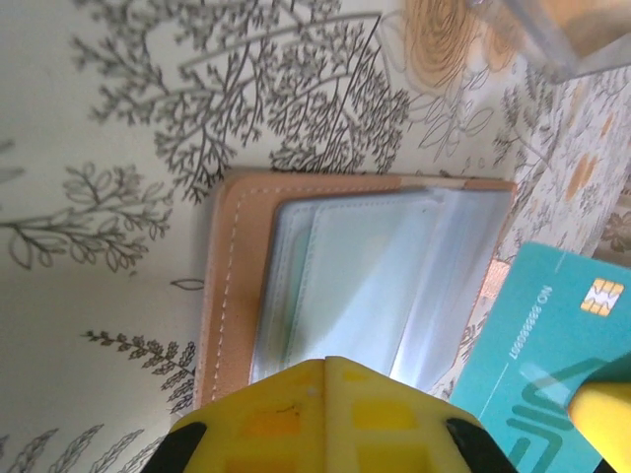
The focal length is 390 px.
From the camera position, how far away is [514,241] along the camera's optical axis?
23.6cm

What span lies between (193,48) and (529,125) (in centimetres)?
17.3

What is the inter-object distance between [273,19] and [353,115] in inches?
1.21

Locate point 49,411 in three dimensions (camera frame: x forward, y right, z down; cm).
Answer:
(6.5, -4.6, 3.0)

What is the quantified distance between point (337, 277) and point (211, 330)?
0.114ft

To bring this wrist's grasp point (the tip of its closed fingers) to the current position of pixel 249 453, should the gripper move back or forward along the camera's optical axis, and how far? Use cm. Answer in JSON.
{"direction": "back", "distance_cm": 3.5}

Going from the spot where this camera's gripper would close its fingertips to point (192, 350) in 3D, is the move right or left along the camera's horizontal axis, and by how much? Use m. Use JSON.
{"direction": "left", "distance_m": 0.029}

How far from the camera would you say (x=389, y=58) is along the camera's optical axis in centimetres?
9.4

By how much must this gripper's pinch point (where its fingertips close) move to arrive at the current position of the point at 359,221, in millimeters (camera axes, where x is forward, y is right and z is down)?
(4, 8, -38)

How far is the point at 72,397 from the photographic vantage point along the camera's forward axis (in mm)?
67

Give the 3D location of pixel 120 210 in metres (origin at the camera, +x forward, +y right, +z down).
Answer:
(0.061, -0.032, -0.004)

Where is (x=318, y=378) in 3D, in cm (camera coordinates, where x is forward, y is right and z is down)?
(7.9, 0.0, 2.9)

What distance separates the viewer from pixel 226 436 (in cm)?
6.0

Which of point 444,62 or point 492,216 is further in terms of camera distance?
point 492,216

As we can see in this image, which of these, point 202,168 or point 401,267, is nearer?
point 202,168

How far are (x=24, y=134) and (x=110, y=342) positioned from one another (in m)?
0.037

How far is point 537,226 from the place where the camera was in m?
0.265

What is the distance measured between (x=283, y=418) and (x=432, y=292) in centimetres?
9.3

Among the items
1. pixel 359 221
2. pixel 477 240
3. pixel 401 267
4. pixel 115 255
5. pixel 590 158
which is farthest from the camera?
pixel 590 158

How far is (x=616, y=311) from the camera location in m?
0.119

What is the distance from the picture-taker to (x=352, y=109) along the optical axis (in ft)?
0.299

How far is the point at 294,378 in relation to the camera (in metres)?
0.080

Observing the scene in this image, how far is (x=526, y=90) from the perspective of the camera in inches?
6.42

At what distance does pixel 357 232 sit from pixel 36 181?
0.067 m

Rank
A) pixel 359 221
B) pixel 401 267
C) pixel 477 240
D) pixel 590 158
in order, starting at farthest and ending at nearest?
pixel 590 158
pixel 477 240
pixel 401 267
pixel 359 221

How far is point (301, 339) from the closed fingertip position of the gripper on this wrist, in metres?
0.011
